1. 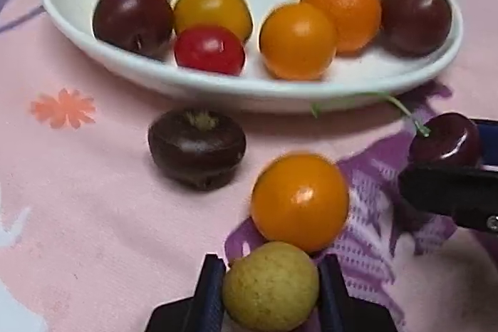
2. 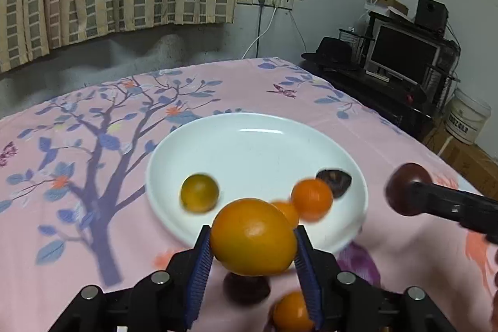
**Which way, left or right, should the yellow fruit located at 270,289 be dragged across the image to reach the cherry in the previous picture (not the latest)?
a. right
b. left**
a. right

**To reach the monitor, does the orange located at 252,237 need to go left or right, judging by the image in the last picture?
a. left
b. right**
b. right

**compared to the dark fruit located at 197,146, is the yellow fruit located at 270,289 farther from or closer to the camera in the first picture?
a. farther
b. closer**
b. closer

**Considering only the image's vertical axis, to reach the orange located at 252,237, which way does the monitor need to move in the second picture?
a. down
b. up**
a. down

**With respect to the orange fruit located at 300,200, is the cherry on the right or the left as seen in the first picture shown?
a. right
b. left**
a. right

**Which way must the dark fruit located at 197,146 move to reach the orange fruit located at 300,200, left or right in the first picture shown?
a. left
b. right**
b. right

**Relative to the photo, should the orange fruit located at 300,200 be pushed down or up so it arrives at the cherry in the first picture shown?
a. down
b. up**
b. up

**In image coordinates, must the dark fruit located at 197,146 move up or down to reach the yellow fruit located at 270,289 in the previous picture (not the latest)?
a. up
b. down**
b. down

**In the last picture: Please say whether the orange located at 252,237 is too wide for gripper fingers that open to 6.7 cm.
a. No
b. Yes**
a. No

